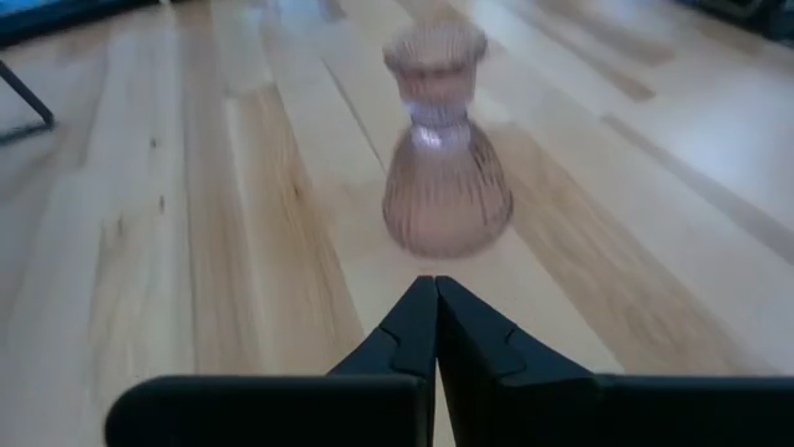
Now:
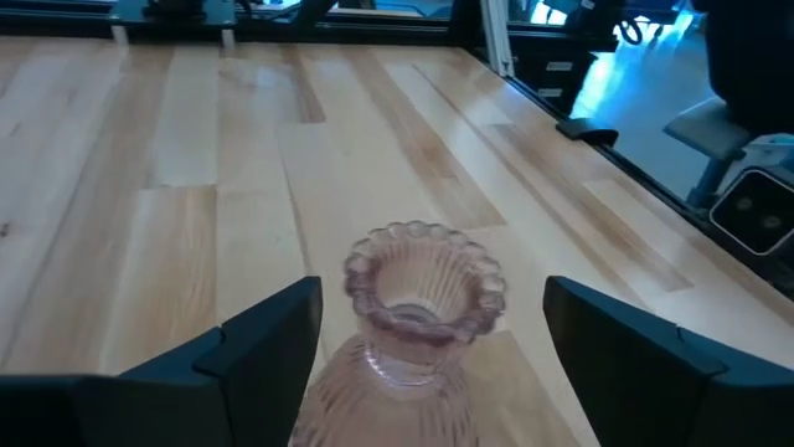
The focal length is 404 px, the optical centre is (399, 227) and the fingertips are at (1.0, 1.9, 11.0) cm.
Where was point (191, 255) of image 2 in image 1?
[273, 128]
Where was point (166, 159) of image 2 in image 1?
[233, 75]
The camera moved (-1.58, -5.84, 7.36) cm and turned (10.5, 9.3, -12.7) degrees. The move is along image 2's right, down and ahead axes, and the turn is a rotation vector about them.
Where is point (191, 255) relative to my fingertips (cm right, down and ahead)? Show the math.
In image 1: (273, 128)
Lens distortion: small
With the camera's turn undone = (273, 128) rotated by (-10.5, -9.3, 12.7) degrees = (221, 167)
Disparity in y = 167 - 255 = -88 px
Pixels from centre = 167 - 227 = -60 px
Depth = (focal length * move down - pixels from centre * move ahead) / disparity = (404 * (-5.84) - (-60) * 7.36) / (-88) = (-2359.36 - (-441.6)) / (-88) = -1917.76 / (-88) = 21.8 cm
Right of the camera = (x - centre x) * depth / focal length = (191 - 399) * 21.8 / 404 = -11.2 cm
Down from the camera = (y - centre y) * depth / focal length = (255 - 227) * 21.8 / 404 = 1.5 cm
From the fingertips = (right, down, depth) - fingertips = (-11.2, 1.5, 21.8) - (1.0, 1.9, 11.0) = (-12.2, -0.4, 10.8) cm
Between the fingers? no
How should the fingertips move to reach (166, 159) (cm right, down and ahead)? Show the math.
In image 1: (233, 75)
Lens distortion: small
With the camera's turn undone = (233, 75) rotated by (-10.5, -9.3, 12.7) degrees = (195, 107)
Disparity in y = 107 - 159 = -52 px
Pixels from centre = 107 - 227 = -120 px
Depth = (focal length * move down - pixels from centre * move ahead) / disparity = (404 * (-5.84) - (-120) * 7.36) / (-52) = (-2359.36 - (-883.2)) / (-52) = -1476.16 / (-52) = 28.4 cm
Right of the camera ≈ -16.5 cm
Down from the camera ≈ -4.9 cm
From the fingertips = (right, down, depth) - fingertips = (-16.5, -4.9, 28.4) - (1.0, 1.9, 11.0) = (-17.5, -6.8, 17.4) cm
Between the fingers? no
